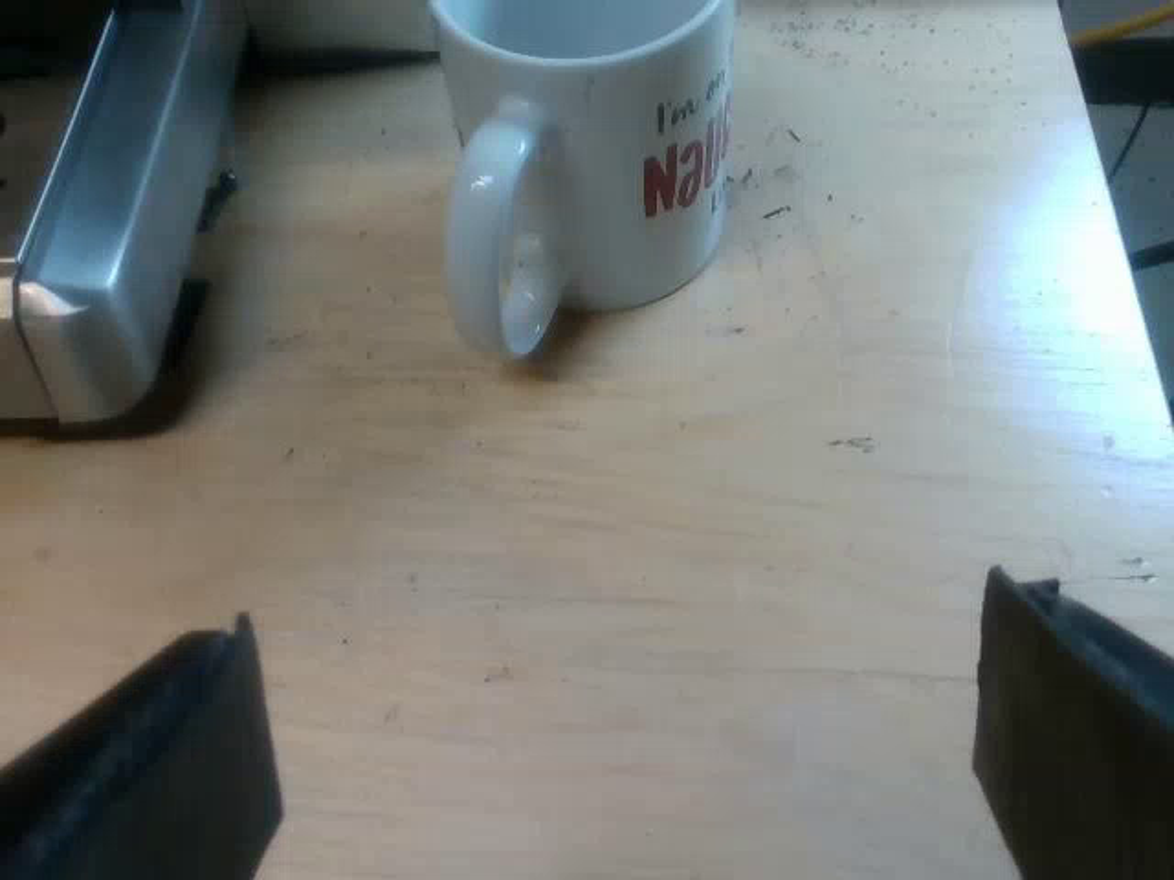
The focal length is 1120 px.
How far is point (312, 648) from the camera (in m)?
0.30
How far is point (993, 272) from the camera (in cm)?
35.1
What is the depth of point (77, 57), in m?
0.34
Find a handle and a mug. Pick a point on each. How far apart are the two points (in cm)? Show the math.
Handle: at (507, 275), depth ≈ 29.9 cm
Mug: at (589, 101), depth ≈ 28.0 cm
Difference across the image ≈ 4.6 cm
Depth difference = 29.9 - 28.0 = 1.9 cm
Straight-line distance = sqrt(difference across the image^2 + depth difference^2) = sqrt(4.6^2 + 1.9^2) = 5.0 cm
